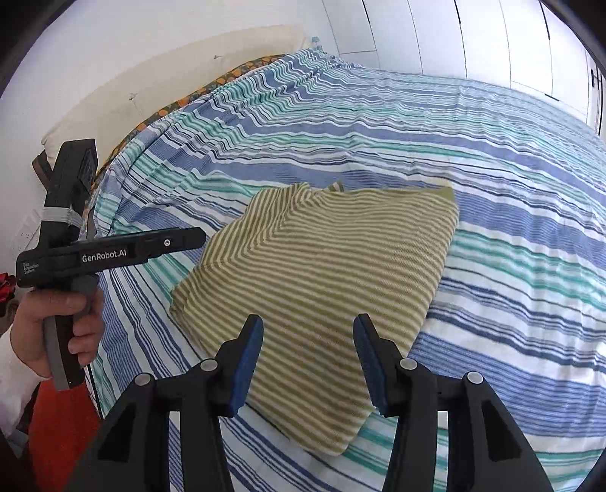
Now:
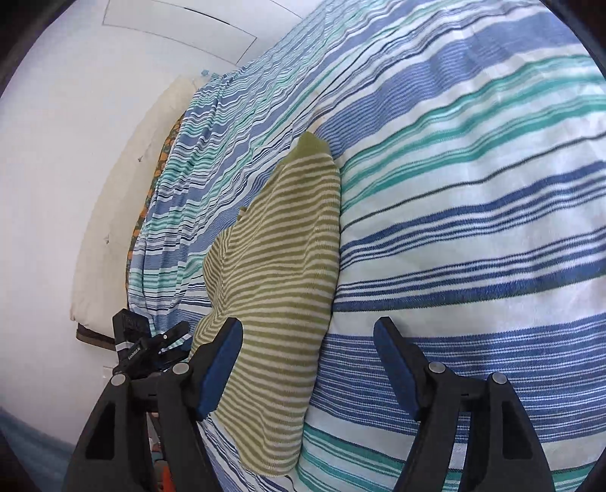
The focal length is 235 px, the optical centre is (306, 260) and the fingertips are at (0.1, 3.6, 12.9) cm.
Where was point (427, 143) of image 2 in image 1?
[517, 263]
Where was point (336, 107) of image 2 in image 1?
[464, 187]
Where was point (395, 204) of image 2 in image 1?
[494, 279]
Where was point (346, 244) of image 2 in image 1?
[454, 279]
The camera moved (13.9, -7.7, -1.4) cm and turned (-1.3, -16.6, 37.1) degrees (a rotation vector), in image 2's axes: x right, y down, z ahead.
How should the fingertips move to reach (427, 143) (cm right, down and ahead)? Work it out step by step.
Same point in image 1: (517, 263)
Lens distortion: too large to triangulate
Estimated depth ≈ 11.6 cm
Right of the camera ≈ 7.4 cm
Down from the camera ≈ -7.1 cm
From the fingertips = (right, down, depth) - fingertips = (7.4, -7.1, 11.6) - (0.1, 3.6, 12.9) = (7.3, -10.7, -1.3) cm
Would closing now pinch that exact spot? no
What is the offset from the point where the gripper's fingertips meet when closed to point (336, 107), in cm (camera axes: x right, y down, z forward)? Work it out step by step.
Same point in image 1: (464, 187)
Lens distortion: too large to triangulate
Estimated depth ≈ 20.8 cm
Right of the camera ≈ 3.2 cm
Down from the camera ≈ -16.2 cm
From the fingertips = (right, down, depth) - fingertips = (3.2, -16.2, 20.8) - (0.1, 3.6, 12.9) = (3.1, -19.8, 7.9) cm
Would closing now pinch that exact spot? no
